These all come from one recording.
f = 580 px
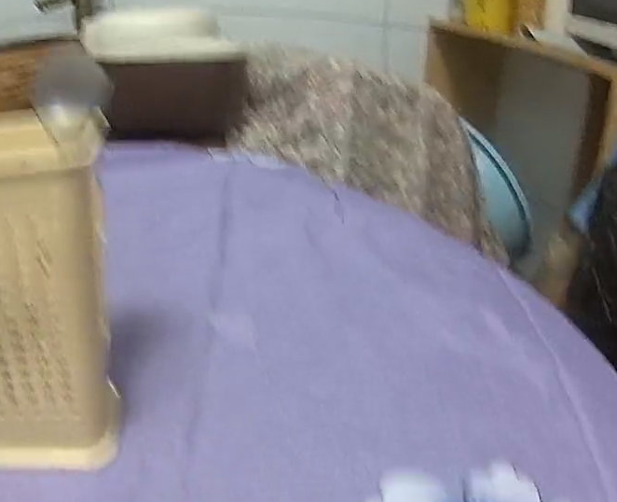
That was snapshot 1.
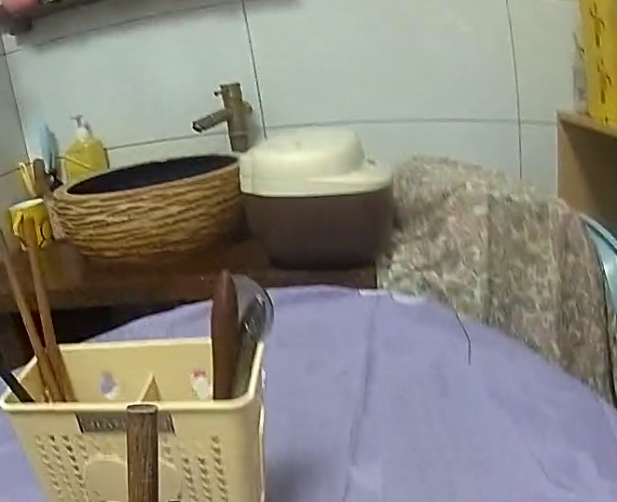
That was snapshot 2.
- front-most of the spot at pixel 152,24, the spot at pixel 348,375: spot at pixel 348,375
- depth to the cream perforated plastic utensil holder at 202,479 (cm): 28.1
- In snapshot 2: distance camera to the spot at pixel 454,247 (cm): 85.9
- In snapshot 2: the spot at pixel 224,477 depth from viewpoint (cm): 28.0
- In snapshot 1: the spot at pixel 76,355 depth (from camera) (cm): 21.8
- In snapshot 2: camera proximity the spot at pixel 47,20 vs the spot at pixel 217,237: spot at pixel 217,237
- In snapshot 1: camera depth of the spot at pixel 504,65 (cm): 127.0
